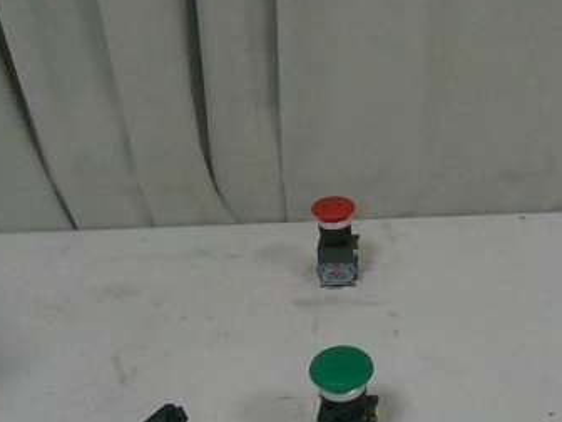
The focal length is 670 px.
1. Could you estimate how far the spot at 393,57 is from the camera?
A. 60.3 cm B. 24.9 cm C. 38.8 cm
A
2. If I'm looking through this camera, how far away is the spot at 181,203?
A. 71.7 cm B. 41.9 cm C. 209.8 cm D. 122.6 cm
A
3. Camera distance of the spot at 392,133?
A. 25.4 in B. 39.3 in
A
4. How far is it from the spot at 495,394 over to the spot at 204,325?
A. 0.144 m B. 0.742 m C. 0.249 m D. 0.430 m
C
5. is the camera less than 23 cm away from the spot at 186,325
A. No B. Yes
A
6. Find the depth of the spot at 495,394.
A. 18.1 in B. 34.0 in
A
